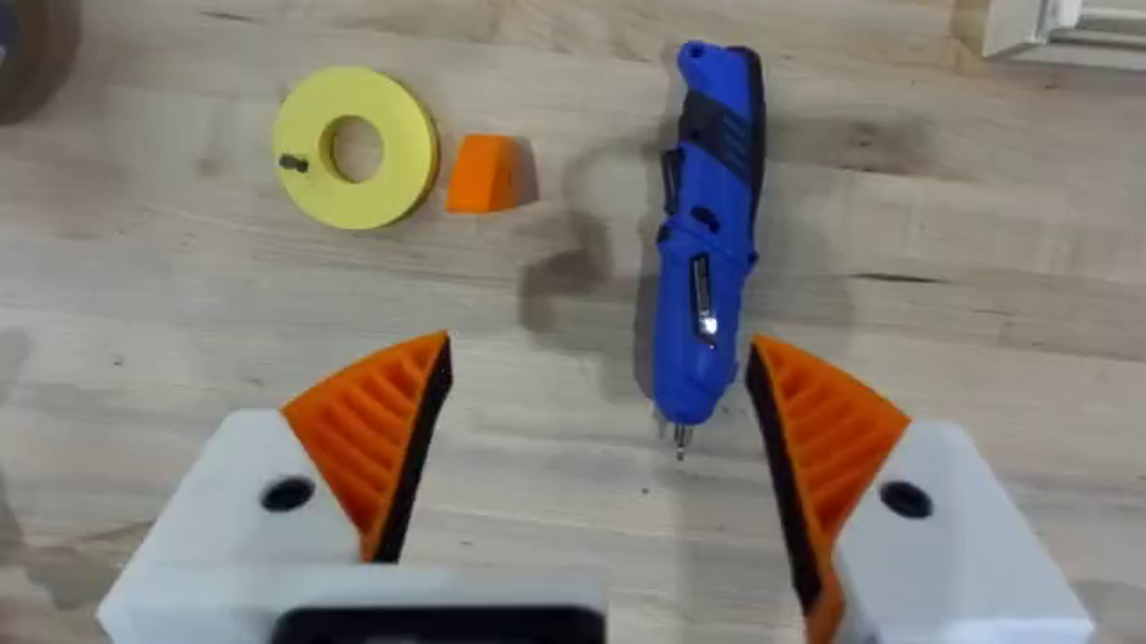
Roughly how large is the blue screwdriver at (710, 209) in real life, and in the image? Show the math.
Real size ≈ 20.1 cm
Endpoints: (700, 422), (718, 47)
Apparent size = √((718 - 700)² + (422 - 47)²) = 375 px
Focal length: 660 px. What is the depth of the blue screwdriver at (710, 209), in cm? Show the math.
Depth = focal length · real size / apparent size = 660 · 20.1 / 375 = 35.4 cm
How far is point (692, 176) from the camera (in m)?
0.35
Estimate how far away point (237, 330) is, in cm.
40.1
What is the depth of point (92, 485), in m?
0.42
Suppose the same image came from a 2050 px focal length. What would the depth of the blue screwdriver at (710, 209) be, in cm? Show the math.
Depth = focal length · real size / apparent size = 2050 · 20.1 / 375 = 109.9 cm
